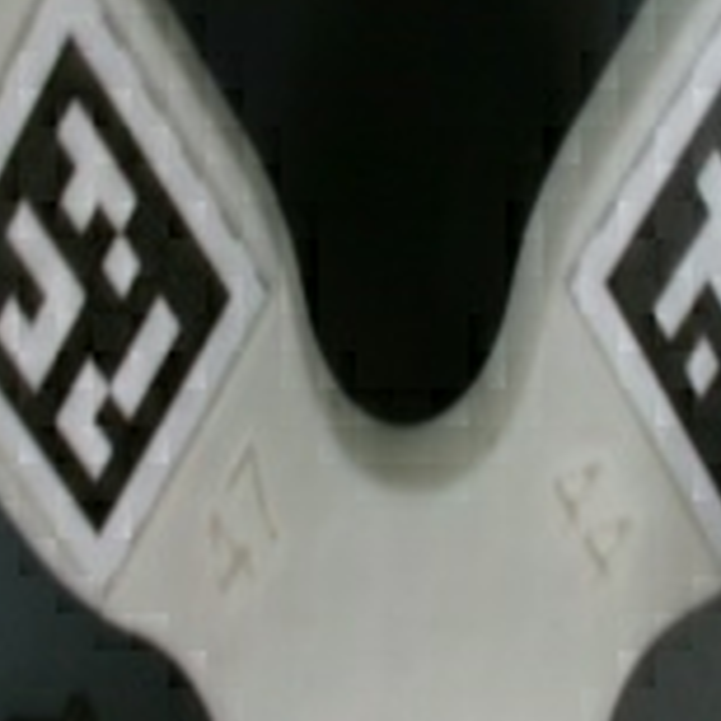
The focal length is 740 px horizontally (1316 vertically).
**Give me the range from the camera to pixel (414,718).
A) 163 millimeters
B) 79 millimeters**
B) 79 millimeters

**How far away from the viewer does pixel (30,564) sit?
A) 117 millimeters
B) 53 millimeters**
A) 117 millimeters

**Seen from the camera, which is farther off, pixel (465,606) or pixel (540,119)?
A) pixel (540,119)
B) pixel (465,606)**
A) pixel (540,119)

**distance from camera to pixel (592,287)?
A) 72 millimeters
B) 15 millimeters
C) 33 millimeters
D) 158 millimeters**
A) 72 millimeters

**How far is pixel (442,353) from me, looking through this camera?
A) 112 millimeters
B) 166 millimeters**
A) 112 millimeters

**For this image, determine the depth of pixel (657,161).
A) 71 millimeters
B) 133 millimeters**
A) 71 millimeters

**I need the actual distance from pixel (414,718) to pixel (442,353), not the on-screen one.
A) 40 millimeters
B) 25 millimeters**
A) 40 millimeters

